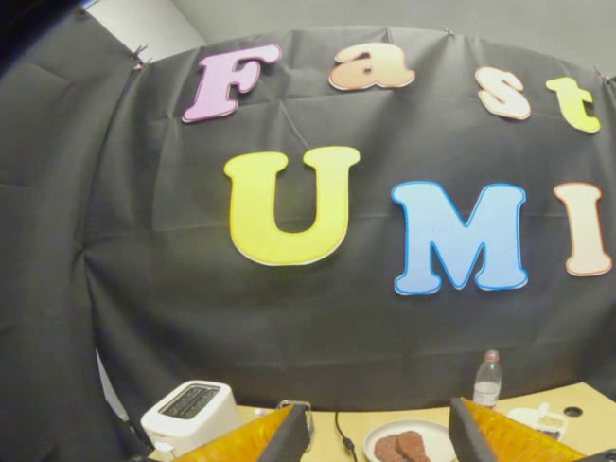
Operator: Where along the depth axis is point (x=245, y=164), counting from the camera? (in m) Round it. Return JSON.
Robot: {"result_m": 0.76}
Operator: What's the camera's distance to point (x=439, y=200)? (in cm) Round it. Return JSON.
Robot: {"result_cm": 66}
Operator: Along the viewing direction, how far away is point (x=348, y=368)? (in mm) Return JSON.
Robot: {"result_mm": 671}
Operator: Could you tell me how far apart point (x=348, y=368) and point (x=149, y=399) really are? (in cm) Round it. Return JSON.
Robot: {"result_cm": 70}
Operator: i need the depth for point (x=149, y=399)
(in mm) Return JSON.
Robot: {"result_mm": 764}
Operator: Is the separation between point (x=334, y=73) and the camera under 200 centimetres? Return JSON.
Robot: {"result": true}
